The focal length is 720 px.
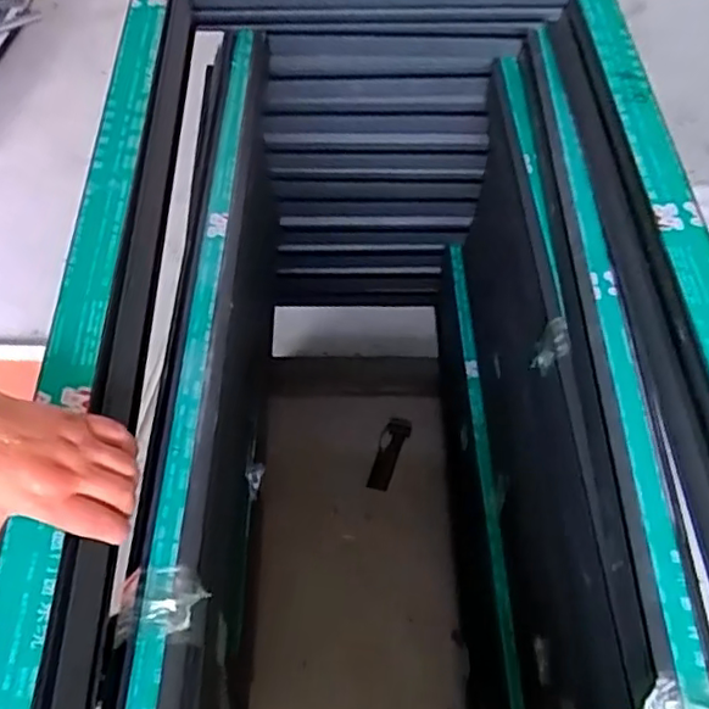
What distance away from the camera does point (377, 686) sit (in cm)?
118.0

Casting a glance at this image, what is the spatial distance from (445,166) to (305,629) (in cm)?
81.3

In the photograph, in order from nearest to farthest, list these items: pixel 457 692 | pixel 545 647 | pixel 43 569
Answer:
pixel 43 569 → pixel 545 647 → pixel 457 692

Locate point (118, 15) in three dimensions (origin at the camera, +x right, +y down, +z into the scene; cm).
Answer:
(-59.7, -85.9, 181.2)

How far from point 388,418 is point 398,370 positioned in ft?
0.32

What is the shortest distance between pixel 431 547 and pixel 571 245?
0.72 m

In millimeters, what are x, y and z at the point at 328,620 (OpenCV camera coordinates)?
(-45, 459, 1243)

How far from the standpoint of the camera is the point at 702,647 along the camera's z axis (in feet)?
1.73

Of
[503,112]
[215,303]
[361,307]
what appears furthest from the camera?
[361,307]

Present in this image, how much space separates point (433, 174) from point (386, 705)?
86.6 cm

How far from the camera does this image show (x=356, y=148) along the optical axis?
1148mm

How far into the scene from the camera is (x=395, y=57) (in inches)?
39.55

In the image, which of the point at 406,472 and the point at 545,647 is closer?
the point at 545,647

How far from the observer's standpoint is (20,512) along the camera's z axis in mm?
486

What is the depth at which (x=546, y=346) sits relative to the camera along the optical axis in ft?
2.54

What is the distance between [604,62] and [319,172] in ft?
1.71

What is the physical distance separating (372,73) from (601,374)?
586 mm

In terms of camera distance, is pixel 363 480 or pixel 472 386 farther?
pixel 363 480

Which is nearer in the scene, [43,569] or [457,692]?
[43,569]

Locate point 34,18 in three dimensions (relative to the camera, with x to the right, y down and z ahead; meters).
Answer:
(-0.904, -0.949, 2.021)

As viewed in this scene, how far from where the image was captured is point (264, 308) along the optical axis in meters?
1.47

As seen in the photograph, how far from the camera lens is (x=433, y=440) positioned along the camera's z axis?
137.3 centimetres

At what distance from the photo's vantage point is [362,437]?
1.40 metres
